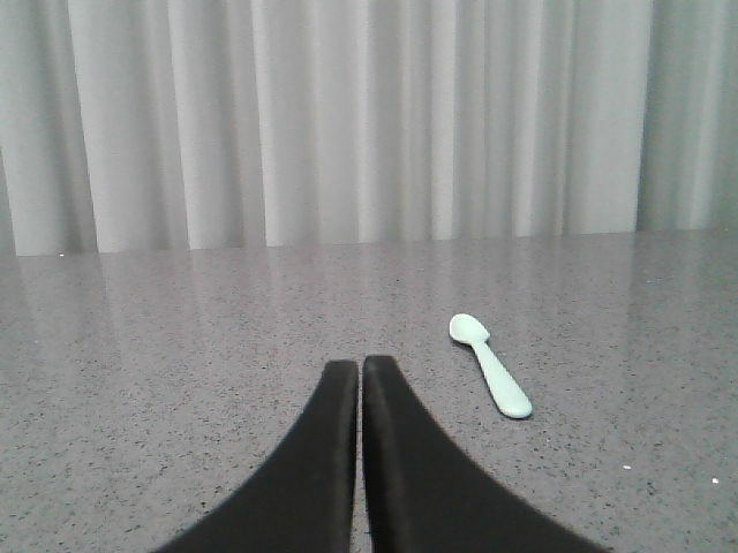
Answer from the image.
The spoon near (492,364) is located 333 millimetres from the end effector's fingertips.
